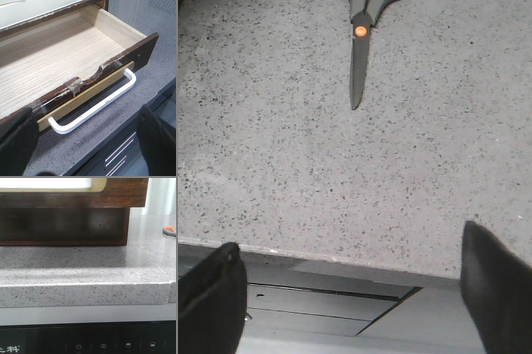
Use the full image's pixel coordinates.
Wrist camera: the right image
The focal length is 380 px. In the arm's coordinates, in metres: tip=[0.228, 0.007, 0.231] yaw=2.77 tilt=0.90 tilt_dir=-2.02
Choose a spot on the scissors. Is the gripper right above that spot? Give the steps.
Scissors: at (360, 36)
Going straight down, the gripper lands at: (340, 325)
Offset right in the image ≈ 0.018 m
Offset up in the image ≈ 0.234 m
Image right, in the arm's axes = (cos(yaw), sin(yaw)) = (cos(2.77), sin(2.77)) = (-0.932, 0.363)
Image up, in the arm's axes = (-sin(yaw), cos(yaw)) = (-0.363, -0.932)
Move = offset right × image right + offset up × image up = 0.018 × (-0.932, 0.363) + 0.234 × (-0.363, -0.932) = (-0.102, -0.212) m
Target = tip + move = (0.228, 0.007) + (-0.102, -0.212) = (0.126, -0.205) m
Length of the move = √((-0.102)² + (-0.212)²) = 0.235 m
Lined up (within 0.02 m)? 0.235 ≥ 0.02, so no
